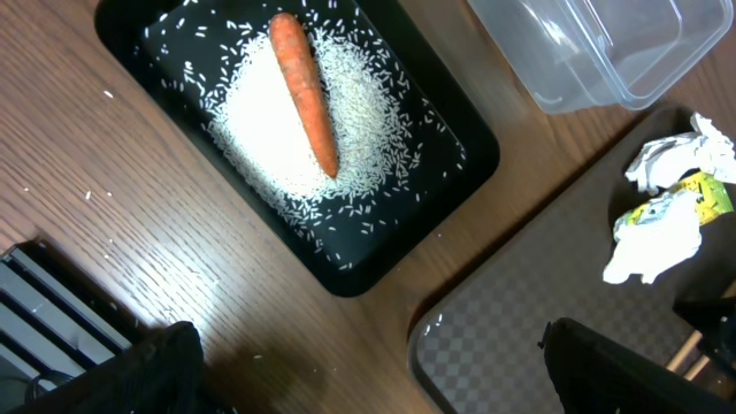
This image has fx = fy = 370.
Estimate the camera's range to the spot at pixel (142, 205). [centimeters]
29
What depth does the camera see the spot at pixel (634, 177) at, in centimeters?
38
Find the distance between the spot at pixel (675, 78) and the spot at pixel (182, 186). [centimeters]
39
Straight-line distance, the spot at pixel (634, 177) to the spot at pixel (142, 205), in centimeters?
46
